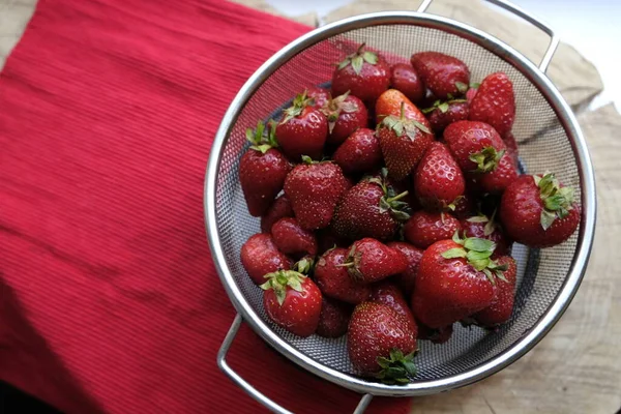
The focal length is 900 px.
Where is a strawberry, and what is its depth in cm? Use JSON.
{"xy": [262, 170], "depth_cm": 45.8}
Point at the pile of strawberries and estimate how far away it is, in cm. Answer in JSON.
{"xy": [394, 207], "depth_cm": 45.1}
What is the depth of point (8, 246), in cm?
52.0
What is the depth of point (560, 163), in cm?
49.6
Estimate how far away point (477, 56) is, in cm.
51.5
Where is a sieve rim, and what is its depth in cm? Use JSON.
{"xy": [499, 52], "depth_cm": 48.9}
